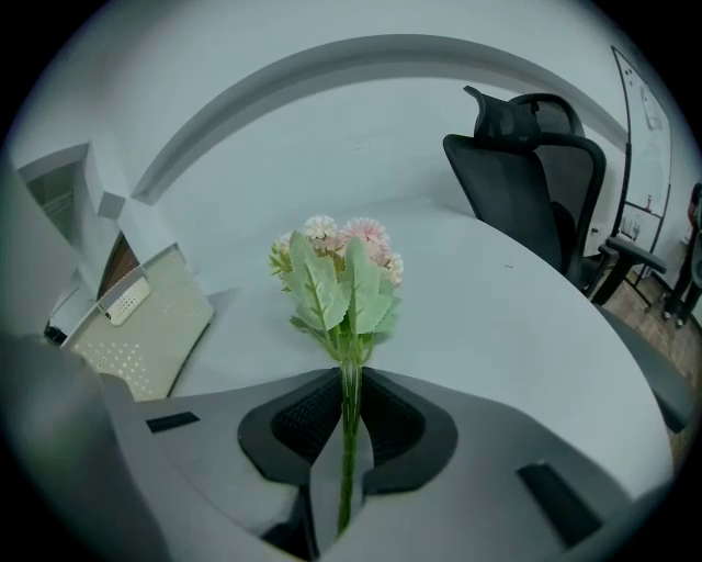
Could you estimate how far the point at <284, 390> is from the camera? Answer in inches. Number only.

5.3

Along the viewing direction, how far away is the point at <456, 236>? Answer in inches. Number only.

11.1

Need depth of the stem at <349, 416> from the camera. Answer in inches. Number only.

3.8

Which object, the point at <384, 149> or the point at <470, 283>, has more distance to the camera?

point at <384, 149>

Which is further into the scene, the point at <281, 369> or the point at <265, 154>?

point at <265, 154>

